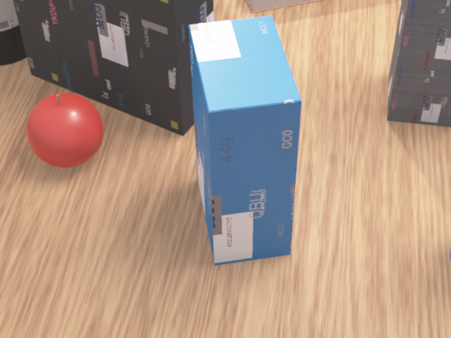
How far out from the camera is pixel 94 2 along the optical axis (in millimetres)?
661

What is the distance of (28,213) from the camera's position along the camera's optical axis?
659mm

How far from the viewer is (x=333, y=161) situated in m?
0.695

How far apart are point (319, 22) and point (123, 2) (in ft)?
0.851

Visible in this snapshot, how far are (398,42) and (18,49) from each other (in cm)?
36.2

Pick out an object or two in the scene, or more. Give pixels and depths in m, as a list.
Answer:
- box (244, 137): 0.525 m

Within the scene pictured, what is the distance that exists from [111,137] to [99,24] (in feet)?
0.337

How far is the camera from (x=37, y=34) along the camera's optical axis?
731mm

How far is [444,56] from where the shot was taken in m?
0.667

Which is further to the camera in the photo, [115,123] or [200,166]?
[115,123]

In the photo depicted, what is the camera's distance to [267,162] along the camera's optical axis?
545 mm

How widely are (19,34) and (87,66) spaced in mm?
98

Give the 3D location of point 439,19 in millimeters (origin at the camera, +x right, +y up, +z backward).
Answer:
(170, 119, -642)

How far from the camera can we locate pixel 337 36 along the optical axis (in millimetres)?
814

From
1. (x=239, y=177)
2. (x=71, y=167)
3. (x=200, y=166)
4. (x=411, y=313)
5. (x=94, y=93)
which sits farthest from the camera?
(x=94, y=93)

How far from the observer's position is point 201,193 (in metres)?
0.659

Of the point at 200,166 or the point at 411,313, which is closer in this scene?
the point at 411,313

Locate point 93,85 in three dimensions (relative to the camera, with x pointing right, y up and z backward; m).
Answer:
(-0.121, 0.076, -0.737)
